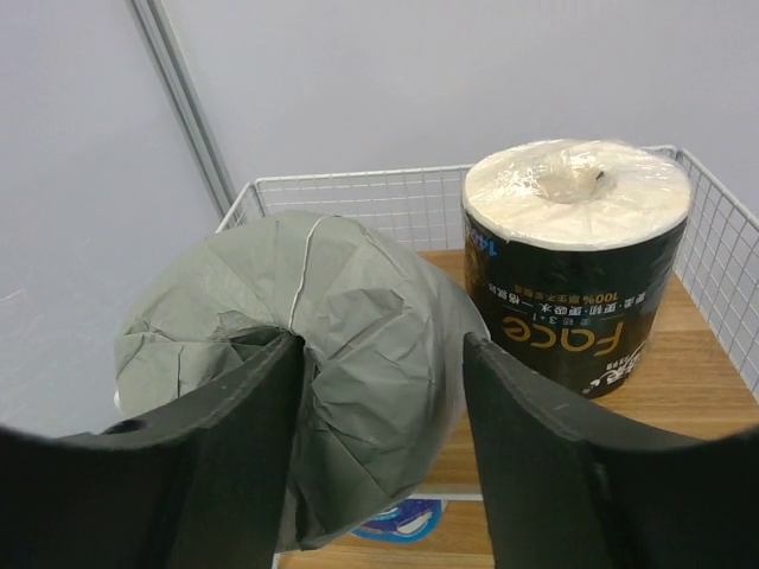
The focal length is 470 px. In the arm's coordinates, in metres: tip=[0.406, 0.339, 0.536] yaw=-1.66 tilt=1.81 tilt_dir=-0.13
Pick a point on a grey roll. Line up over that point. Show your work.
Grey roll: at (357, 304)
Where the gripper would land: (381, 340)
Error right in the picture ~ -0.004 m
Error up in the picture ~ -0.005 m (measured parallel to the ground, though from here the point appears above the landing spot)
Picture right, in the arm's axes = (cos(yaw), sin(yaw)) = (cos(-1.66), sin(-1.66)) = (-0.089, -0.996)
Picture up, in the arm's axes = (-sin(yaw), cos(yaw)) = (0.996, -0.089)
Move = error right * picture right + error up * picture up = -0.004 * (-0.089, -0.996) + (-0.005) * (0.996, -0.089) = (-0.005, 0.004) m
New position = tip + move = (0.406, 0.339) + (-0.005, 0.004) = (0.401, 0.343) m
Length of the move = sqrt((-0.005)**2 + 0.004**2) = 0.006 m
Lined up to begin with (within 0.02 m)? 0.006 < 0.02, so yes
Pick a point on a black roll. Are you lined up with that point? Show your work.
Black roll: at (575, 277)
Where the gripper would land: (381, 340)
Error right in the picture ~ 0.079 m
Error up in the picture ~ 0.048 m
Picture right, in the arm's axes = (cos(yaw), sin(yaw)) = (cos(-1.66), sin(-1.66)) = (-0.089, -0.996)
Picture up, in the arm's axes = (-sin(yaw), cos(yaw)) = (0.996, -0.089)
Move = error right * picture right + error up * picture up = 0.079 * (-0.089, -0.996) + 0.048 * (0.996, -0.089) = (0.041, -0.083) m
New position = tip + move = (0.406, 0.339) + (0.041, -0.083) = (0.447, 0.256) m
Length of the move = sqrt(0.041**2 + (-0.083)**2) = 0.093 m
Lined up (within 0.02 m)? 0.093 >= 0.02, so no
